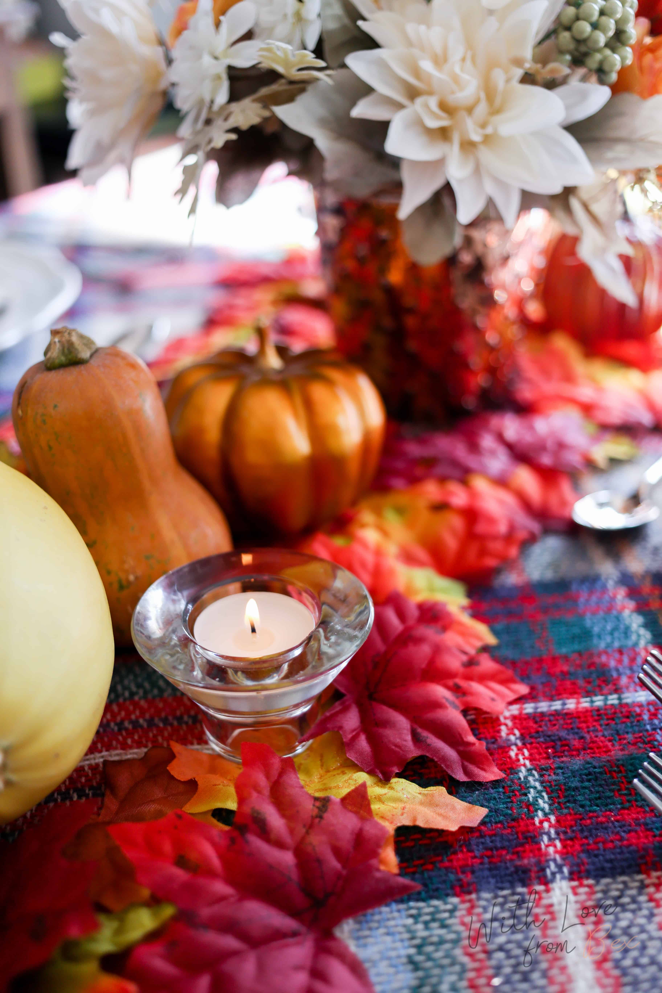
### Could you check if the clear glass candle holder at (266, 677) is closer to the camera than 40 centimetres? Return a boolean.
true

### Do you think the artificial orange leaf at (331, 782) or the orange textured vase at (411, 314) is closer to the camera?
the artificial orange leaf

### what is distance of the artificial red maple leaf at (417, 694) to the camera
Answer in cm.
34.6 centimetres

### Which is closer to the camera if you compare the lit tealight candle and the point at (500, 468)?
the lit tealight candle

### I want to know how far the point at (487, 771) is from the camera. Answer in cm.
32.8 centimetres

